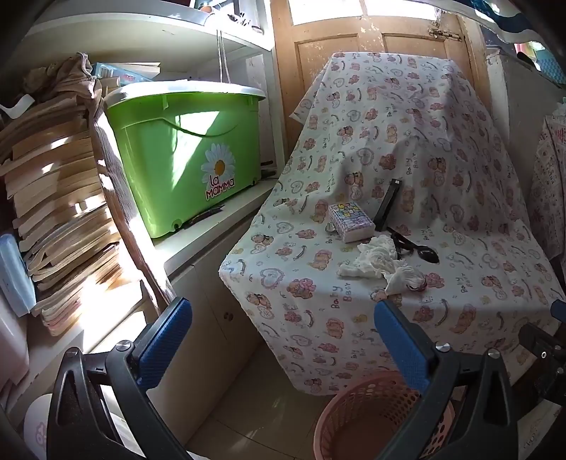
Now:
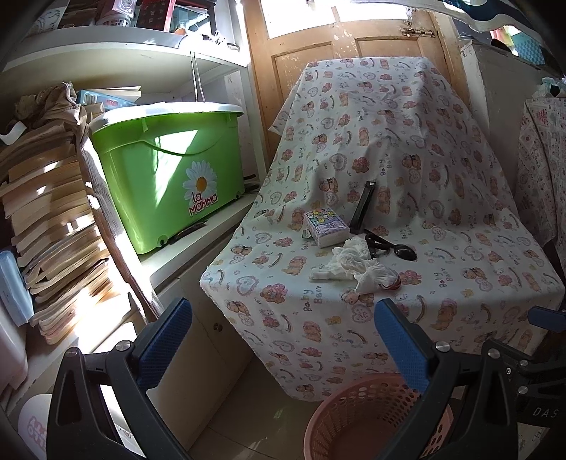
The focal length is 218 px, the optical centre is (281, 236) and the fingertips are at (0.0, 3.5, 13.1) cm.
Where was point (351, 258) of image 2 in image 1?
[382, 257]
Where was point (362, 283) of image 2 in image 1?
[393, 283]
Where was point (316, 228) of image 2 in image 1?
[342, 222]
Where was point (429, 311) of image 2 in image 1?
[451, 315]
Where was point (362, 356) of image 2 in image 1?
[379, 354]
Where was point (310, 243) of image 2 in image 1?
[334, 237]
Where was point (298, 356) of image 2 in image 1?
[314, 351]
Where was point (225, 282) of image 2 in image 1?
[248, 273]
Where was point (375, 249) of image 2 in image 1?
[400, 248]
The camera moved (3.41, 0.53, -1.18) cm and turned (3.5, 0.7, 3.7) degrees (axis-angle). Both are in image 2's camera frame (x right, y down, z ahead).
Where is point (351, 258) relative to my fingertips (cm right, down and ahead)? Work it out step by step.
Same point in image 1: (382, 257)
Lens distortion: too large to triangulate
Estimated depth ~ 24.6 cm
Right of the camera ~ 8.2 cm
Down from the camera ~ 2.6 cm
From the fingertips = (right, down, depth) - fingertips = (8.2, 2.6, 24.6) - (0.0, 3.5, 13.1) = (8.2, -0.9, 11.5) cm
Between the fingers? no
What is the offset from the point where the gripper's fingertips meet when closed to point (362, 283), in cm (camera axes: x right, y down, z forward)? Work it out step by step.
Same point in image 1: (393, 283)
Lens distortion: too large to triangulate
Estimated depth ~ 22.2 cm
Right of the camera ~ 8.9 cm
Down from the camera ~ 5.1 cm
From the fingertips = (right, down, depth) - fingertips = (8.9, 5.1, 22.2) - (0.0, 3.5, 13.1) = (8.9, 1.6, 9.1) cm
Between the fingers? no
